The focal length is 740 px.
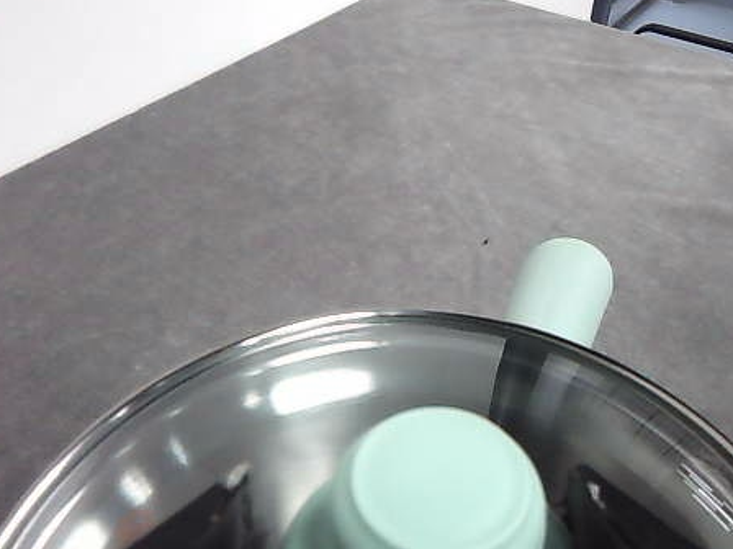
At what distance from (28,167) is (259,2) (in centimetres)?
23.7

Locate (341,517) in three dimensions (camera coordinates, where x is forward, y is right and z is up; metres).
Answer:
(0.104, -0.004, -0.034)

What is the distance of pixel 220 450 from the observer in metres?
0.172

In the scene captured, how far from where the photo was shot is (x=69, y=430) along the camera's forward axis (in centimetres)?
33.9

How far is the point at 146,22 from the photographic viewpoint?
1.787ft

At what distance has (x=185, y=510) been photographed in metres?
0.106

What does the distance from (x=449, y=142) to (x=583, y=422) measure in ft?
1.288

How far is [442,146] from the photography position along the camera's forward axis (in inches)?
21.10

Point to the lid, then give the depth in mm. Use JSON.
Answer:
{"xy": [367, 461], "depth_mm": 108}

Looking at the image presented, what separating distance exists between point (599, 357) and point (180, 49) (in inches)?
19.20

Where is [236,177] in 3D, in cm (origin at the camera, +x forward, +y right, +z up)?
(50.0, -8.5, 6.4)

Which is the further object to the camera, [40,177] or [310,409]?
[40,177]

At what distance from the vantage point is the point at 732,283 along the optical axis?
1.390 feet

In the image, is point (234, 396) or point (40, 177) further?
point (40, 177)

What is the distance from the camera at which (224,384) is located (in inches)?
7.05

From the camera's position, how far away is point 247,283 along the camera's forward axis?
0.418m

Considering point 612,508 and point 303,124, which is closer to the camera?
point 612,508

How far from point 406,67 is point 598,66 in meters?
0.167
